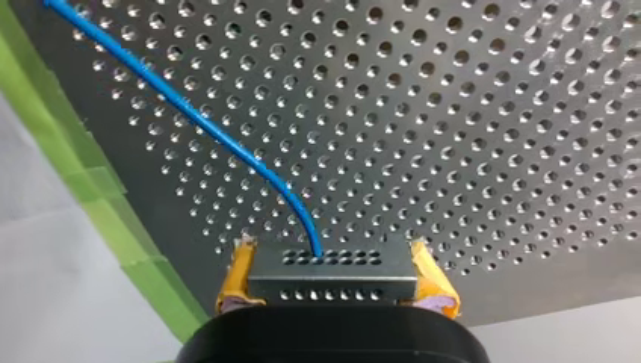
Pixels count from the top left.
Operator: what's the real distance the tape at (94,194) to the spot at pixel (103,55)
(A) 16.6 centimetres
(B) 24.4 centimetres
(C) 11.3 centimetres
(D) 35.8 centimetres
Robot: C
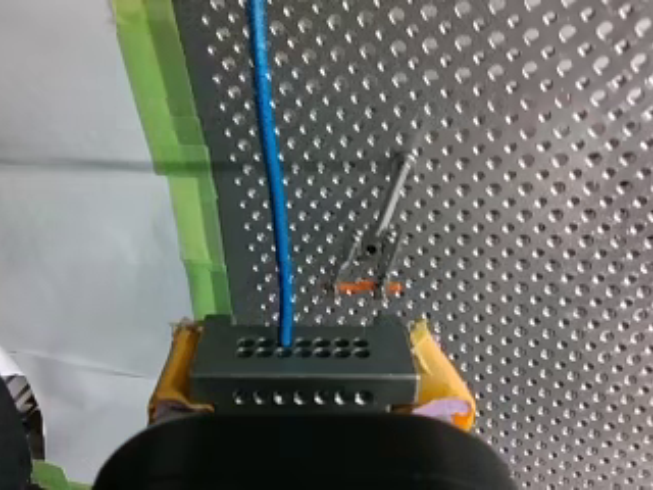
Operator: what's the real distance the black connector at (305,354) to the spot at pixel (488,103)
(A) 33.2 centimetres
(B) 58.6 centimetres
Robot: A
